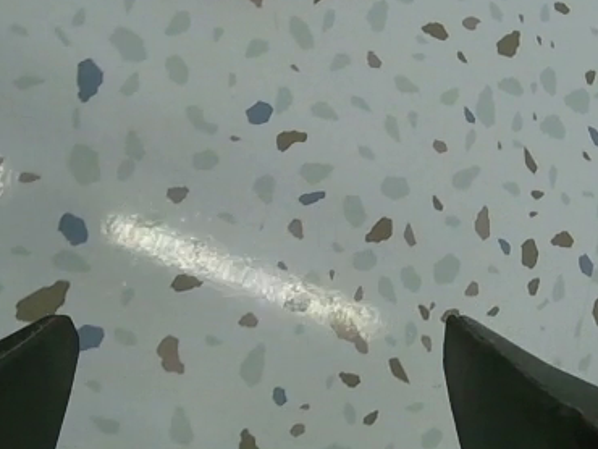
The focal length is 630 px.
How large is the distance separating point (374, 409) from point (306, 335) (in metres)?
0.058

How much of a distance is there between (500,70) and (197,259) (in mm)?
236

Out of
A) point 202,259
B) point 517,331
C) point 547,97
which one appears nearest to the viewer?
point 202,259

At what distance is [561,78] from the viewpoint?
432mm

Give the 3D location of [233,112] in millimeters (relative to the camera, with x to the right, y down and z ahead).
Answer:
(-35, -59, 333)

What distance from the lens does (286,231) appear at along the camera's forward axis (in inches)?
13.29

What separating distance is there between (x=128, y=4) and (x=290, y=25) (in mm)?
89

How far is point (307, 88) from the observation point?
35.2 centimetres

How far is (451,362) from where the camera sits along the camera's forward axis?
142 millimetres

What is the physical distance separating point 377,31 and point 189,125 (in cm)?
13.2

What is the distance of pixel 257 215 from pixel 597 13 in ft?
0.997

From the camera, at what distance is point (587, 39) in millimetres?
446

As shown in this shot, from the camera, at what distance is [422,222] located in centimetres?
37.3

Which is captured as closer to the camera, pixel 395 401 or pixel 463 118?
pixel 395 401

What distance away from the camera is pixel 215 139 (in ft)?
1.073

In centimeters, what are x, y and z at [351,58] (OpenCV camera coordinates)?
(3.0, -9.6, 36.6)

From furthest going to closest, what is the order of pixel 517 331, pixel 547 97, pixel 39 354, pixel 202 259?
pixel 547 97, pixel 517 331, pixel 202 259, pixel 39 354

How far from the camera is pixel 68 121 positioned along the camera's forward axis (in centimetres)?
29.8

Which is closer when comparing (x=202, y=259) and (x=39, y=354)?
(x=39, y=354)

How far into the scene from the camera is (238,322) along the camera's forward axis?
1.054 feet

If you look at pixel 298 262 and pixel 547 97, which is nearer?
pixel 298 262

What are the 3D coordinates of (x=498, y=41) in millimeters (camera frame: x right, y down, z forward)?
(131, -120, 413)

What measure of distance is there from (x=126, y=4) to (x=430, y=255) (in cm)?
21.7
